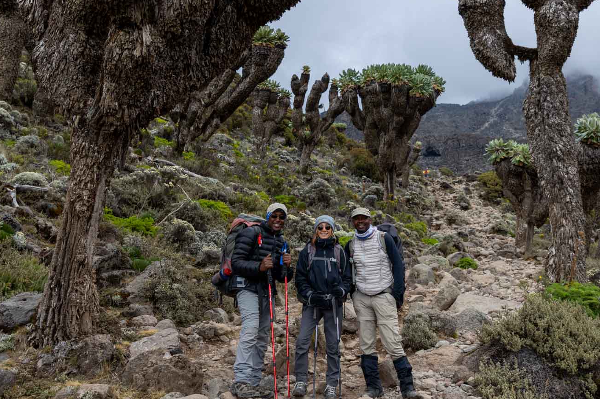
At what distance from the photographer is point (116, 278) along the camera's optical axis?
786 centimetres

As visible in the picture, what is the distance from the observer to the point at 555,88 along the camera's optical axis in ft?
32.0

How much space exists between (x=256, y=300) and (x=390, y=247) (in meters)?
1.66

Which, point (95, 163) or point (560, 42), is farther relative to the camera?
point (560, 42)

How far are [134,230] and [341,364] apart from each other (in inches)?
233

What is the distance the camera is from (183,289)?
754 cm

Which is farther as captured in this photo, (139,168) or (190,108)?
(190,108)

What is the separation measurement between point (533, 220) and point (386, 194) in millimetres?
7730

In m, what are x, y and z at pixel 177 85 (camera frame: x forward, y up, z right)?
(5.89, 1.57, -1.68)

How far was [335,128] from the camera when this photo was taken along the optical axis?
37.8 meters

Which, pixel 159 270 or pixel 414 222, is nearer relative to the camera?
pixel 159 270

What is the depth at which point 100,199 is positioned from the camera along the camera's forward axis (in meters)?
5.69

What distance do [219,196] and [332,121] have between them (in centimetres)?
1412

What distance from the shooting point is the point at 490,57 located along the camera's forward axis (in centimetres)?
1013

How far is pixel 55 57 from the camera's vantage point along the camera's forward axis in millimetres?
5638

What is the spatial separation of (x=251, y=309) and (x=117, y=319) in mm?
2639

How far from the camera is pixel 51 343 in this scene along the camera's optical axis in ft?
18.0

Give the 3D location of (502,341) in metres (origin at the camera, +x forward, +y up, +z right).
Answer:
(5.18, -1.67, 2.39)

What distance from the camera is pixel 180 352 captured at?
5.42 meters

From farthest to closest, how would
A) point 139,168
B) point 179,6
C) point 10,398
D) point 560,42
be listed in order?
point 139,168
point 560,42
point 179,6
point 10,398

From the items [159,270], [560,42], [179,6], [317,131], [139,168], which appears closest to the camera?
[179,6]

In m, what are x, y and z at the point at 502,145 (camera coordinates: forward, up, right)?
(18.10, 2.34, 8.64)

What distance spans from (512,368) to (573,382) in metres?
0.59
